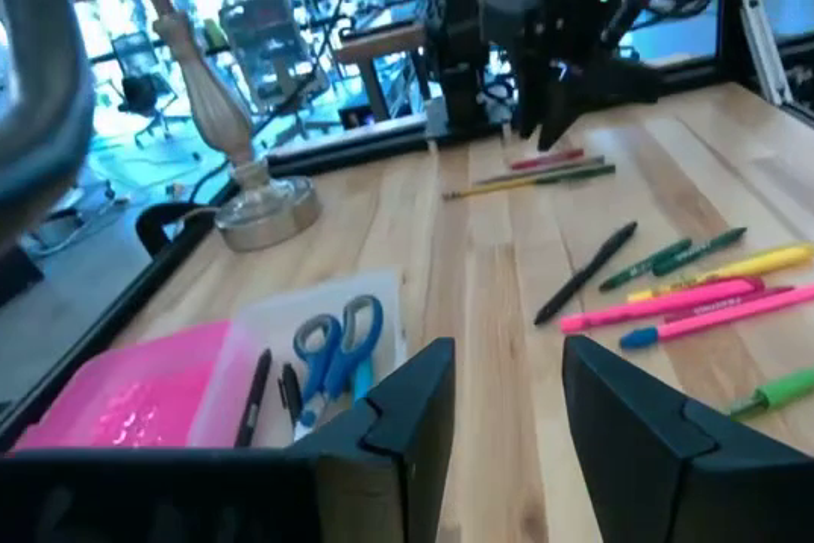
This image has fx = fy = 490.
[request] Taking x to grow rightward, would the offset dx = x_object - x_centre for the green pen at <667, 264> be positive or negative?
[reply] positive
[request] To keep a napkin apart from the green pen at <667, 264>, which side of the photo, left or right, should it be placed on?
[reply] left
